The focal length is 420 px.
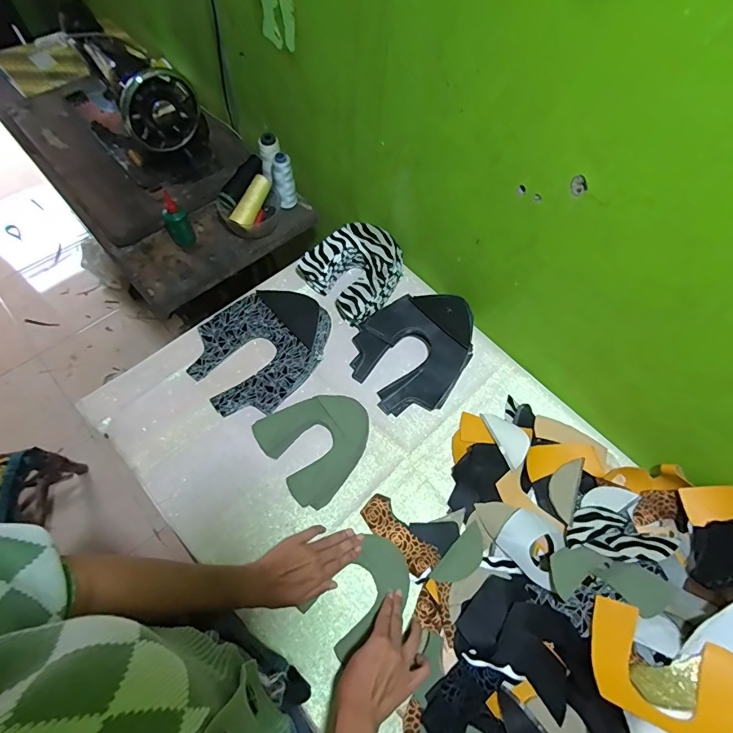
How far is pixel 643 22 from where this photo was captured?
0.353 meters

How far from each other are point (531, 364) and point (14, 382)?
1.646m

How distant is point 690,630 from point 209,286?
0.899 meters

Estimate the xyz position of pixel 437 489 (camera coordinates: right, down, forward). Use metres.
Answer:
(0.110, 0.191, 0.654)

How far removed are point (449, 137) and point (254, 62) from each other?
53.9cm

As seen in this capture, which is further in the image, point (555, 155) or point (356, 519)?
point (356, 519)

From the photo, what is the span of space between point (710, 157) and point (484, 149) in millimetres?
251

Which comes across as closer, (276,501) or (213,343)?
(276,501)

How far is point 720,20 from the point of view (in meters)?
0.320

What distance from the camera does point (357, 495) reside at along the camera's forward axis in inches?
25.46

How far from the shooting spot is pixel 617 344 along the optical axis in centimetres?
56.8

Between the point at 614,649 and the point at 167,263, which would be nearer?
the point at 614,649

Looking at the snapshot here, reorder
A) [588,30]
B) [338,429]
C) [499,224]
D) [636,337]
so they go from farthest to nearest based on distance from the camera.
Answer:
[338,429]
[499,224]
[636,337]
[588,30]

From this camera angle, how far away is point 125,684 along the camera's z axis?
0.691 ft

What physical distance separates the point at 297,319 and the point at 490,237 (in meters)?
0.334

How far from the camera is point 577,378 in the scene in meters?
0.668

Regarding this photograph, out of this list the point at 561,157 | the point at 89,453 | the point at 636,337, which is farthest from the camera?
the point at 89,453

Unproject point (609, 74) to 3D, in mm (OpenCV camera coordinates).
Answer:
(231, -277, 398)

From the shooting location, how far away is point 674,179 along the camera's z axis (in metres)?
0.405

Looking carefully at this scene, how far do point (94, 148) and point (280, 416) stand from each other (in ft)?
2.425

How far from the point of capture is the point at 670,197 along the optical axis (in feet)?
1.369

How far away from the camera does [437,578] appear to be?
1.946ft

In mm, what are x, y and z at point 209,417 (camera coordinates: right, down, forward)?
(-257, 84, 687)
